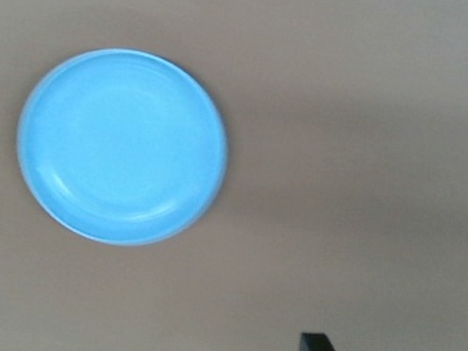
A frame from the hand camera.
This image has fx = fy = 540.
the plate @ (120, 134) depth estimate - 53.4cm.
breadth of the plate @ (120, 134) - 20.2cm.
